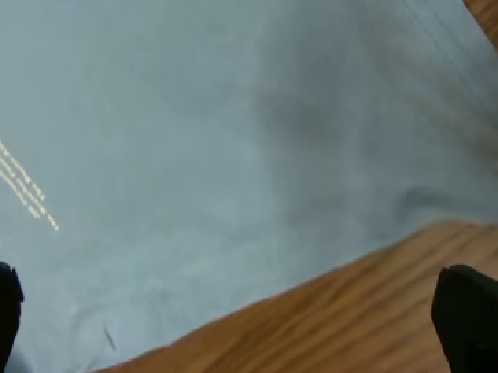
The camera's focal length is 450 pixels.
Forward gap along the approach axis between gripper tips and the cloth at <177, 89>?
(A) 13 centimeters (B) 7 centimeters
(A)
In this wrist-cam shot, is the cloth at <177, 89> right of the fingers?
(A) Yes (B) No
(B)
